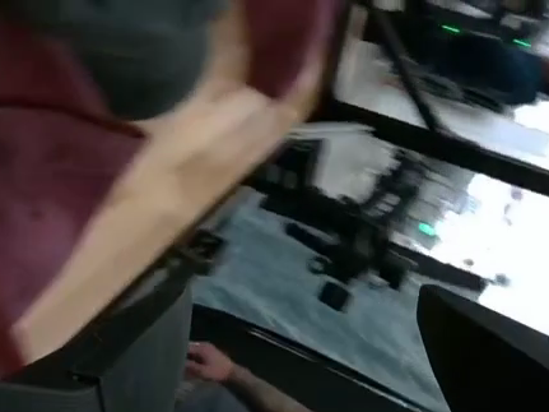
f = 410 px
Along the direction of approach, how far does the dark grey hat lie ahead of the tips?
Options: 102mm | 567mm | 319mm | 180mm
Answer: 180mm
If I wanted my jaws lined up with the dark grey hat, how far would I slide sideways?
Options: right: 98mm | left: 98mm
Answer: left: 98mm
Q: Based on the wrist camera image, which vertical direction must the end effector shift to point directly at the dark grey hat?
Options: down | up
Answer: up
